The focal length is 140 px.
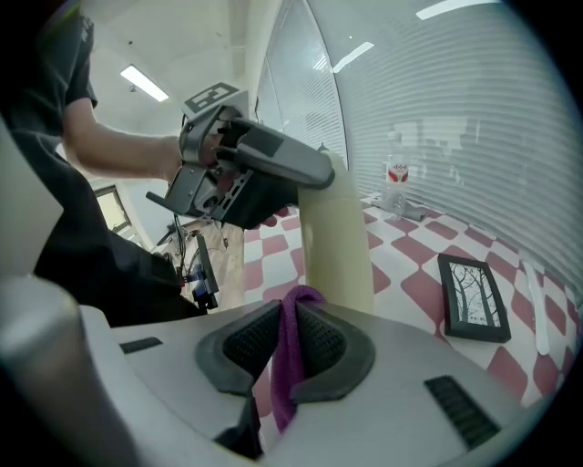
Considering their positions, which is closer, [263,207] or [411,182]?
[263,207]

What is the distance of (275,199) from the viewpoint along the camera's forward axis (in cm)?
16.1

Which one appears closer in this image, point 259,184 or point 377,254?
point 259,184

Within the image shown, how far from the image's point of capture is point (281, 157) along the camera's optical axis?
0.318 feet

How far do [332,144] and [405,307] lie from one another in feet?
2.970

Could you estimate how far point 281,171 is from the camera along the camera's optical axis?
0.338 ft

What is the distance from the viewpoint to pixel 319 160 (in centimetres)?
9.9

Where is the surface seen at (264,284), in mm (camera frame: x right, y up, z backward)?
(-44, -97, -240)

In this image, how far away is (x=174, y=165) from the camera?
0.392 ft

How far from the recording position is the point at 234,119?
10.0 cm

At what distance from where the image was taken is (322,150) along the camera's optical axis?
0.299 metres

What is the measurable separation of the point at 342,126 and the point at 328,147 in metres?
0.197

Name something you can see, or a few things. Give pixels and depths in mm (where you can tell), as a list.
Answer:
- container (335, 239): 104 mm
- purple cloth (288, 358)

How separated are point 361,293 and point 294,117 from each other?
4.911ft

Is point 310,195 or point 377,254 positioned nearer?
point 310,195

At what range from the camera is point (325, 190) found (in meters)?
0.107

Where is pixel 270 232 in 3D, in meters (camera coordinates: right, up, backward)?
(-0.058, -0.004, -0.422)

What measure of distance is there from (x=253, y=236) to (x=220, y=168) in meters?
0.303
